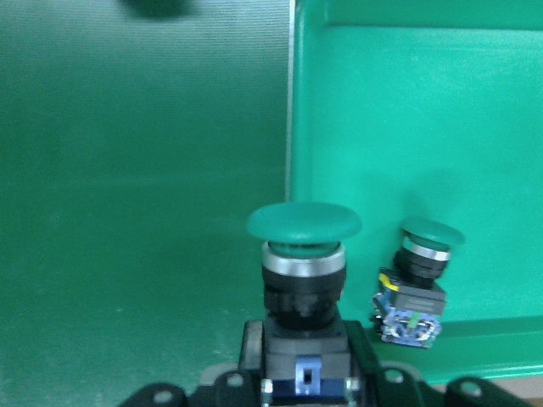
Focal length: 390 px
[INFO] object length the green button seen at x=428, y=233: 4 cm.
